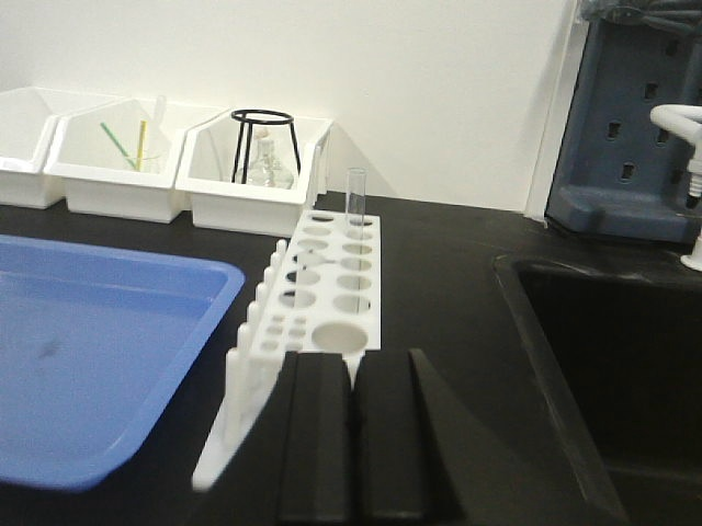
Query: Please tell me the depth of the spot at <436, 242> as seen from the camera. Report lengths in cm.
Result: About 69.9 centimetres.
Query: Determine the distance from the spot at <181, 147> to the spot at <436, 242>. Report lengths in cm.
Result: About 33.6 centimetres.
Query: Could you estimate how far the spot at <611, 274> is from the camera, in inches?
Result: About 25.9 inches.
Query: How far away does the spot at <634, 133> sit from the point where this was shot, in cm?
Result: About 76.4 centimetres.
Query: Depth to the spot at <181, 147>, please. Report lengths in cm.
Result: About 65.2 centimetres.
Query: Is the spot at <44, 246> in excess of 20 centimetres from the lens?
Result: Yes.
